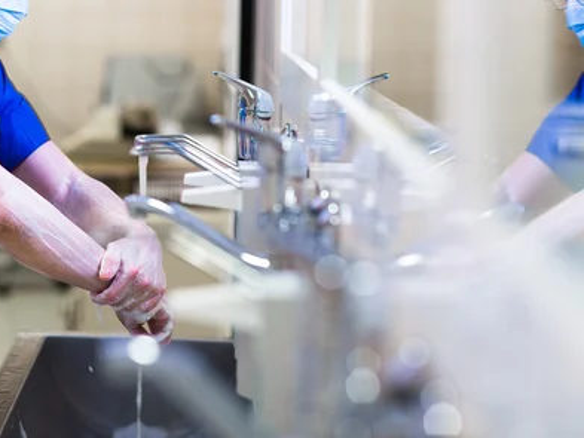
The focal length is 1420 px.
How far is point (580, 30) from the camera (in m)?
1.440
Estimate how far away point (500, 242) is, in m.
1.431
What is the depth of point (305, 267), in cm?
166.7
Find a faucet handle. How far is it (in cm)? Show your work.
Position in the image: (247, 131)
Opposite edges: (210, 118), (283, 143)
Apparent span = sqrt((283 - 210)^2 + (143 - 118)^2) = 77 px
True span: about 10.0 cm
Depth = focal length * true span / apparent span = 1420 * 10.0 / 77 = 184.4 cm
